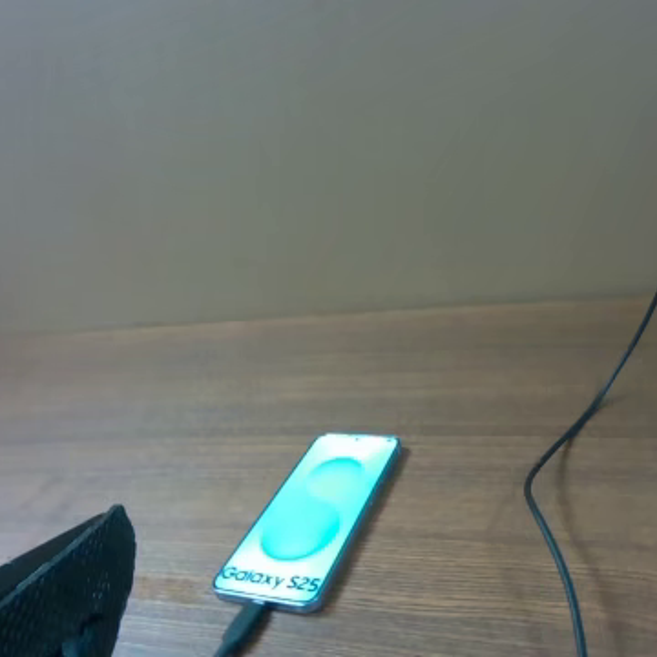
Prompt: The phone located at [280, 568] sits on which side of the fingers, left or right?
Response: Left.

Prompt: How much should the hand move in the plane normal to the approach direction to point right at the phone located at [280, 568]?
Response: Left: 79 mm; down: 192 mm.

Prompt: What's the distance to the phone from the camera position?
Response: Approx. 334 mm.

